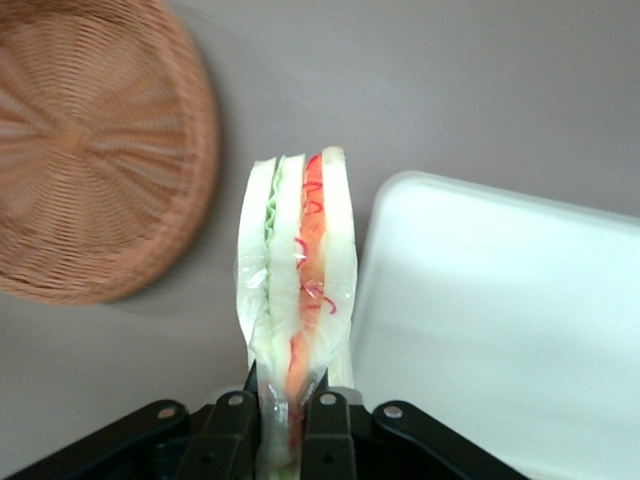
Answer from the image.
Point to the sandwich, then give the depth in m.
[298, 289], 0.142 metres
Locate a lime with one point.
not found
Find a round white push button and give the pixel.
not visible
